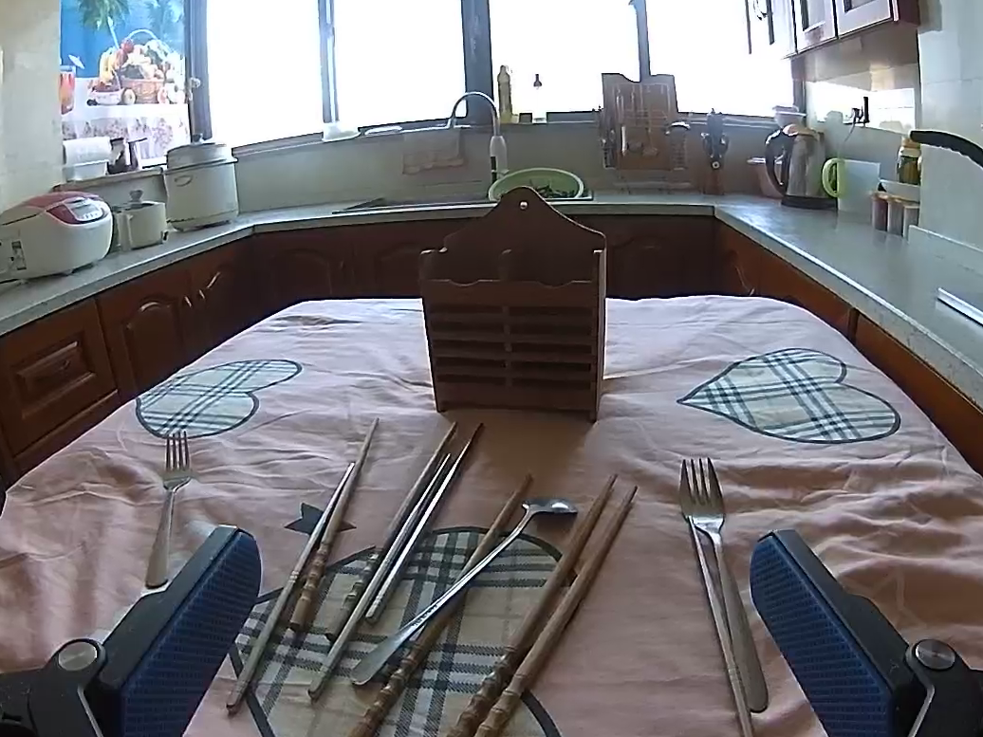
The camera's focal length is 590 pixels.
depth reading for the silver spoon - 0.259m
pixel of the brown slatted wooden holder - x=513, y=332
